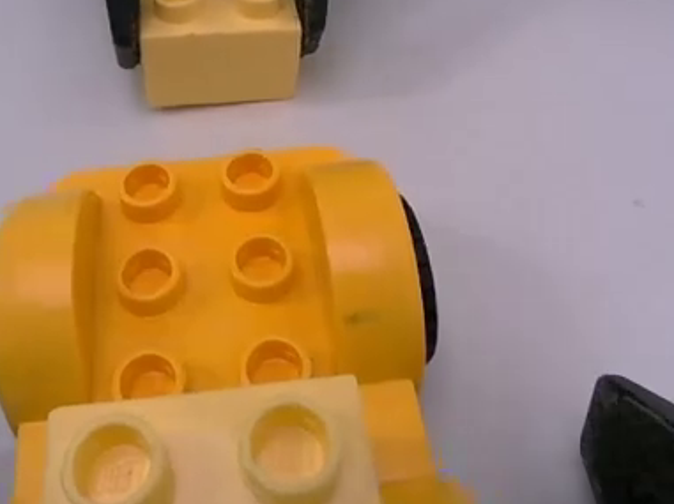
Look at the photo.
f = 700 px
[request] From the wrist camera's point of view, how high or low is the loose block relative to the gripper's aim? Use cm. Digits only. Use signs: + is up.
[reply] 2.9
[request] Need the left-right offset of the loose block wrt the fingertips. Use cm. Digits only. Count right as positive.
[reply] -0.6
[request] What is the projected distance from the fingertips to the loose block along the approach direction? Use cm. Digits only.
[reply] 6.7
